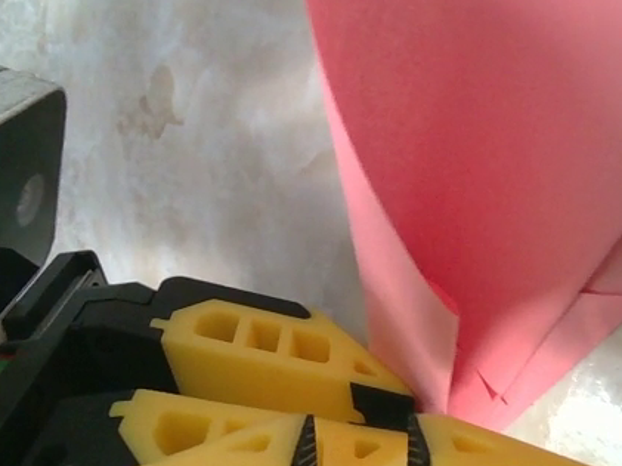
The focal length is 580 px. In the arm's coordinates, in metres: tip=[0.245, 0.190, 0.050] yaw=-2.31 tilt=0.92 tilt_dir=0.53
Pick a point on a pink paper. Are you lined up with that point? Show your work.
Pink paper: pixel (534, 27)
Spot straight below the gripper: (516, 370)
Gap right in the image ≈ 0.000 m
Gap up in the image ≈ 0.066 m
Image right, in the arm's axes = (cos(yaw), sin(yaw)) = (cos(-2.31), sin(-2.31)) = (-0.674, -0.739)
Image up, in the arm's axes = (-sin(yaw), cos(yaw)) = (0.739, -0.674)
Move = gap right · image right + gap up · image up = 0.000 · (-0.674, -0.739) + 0.066 · (0.739, -0.674) = (0.049, -0.044) m
New position = tip + move = (0.245, 0.190) + (0.049, -0.044) = (0.294, 0.146) m
Distance to move = √(0.049² + (-0.044)²) = 0.066 m
Lined up (within 0.02 m)? 0.066 ≥ 0.02, so no
